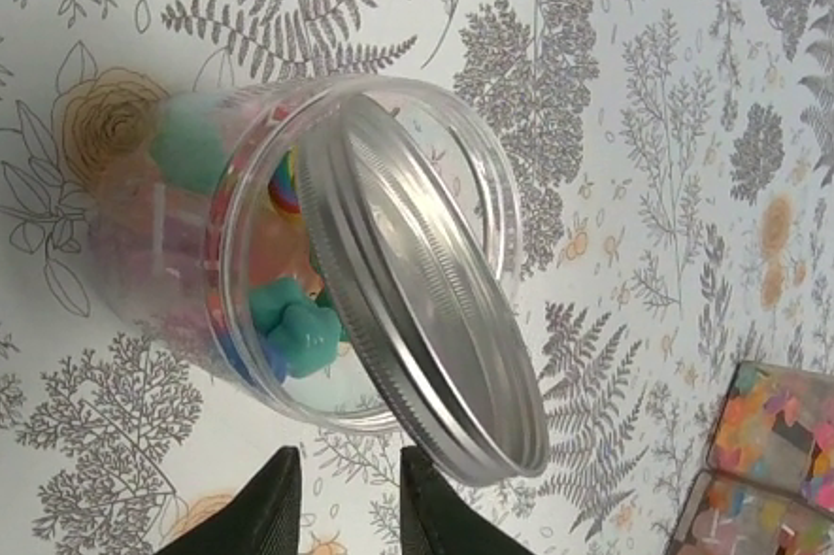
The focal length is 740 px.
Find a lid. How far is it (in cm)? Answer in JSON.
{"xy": [427, 318], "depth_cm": 13.7}
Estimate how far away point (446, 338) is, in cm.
14.1
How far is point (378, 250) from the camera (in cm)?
12.9
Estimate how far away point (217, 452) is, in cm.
27.0
